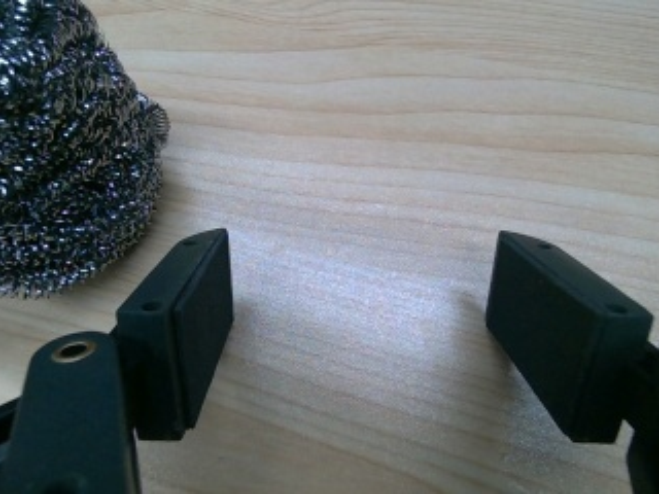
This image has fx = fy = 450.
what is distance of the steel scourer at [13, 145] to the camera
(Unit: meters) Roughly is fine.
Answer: 0.07 metres
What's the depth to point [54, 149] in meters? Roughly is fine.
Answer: 0.08 metres
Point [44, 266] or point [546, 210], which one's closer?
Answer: point [44, 266]
